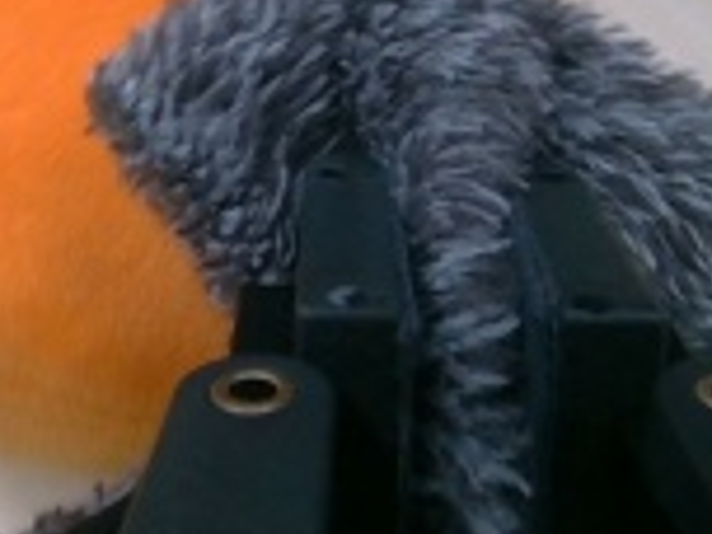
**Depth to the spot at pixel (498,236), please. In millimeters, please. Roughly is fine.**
Approx. 87 millimeters

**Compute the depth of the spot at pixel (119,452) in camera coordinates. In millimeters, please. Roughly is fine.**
Approx. 124 millimeters

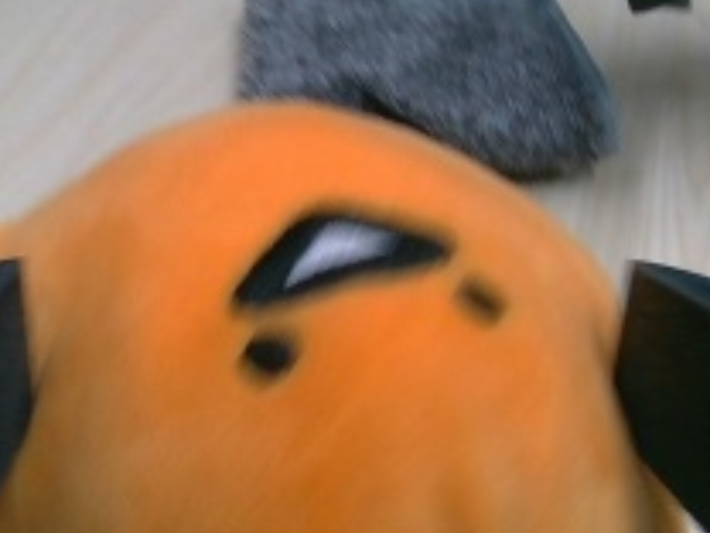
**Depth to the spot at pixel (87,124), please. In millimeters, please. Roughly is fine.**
Approx. 296 millimeters

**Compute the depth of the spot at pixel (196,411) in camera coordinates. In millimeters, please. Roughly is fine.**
Approx. 94 millimeters

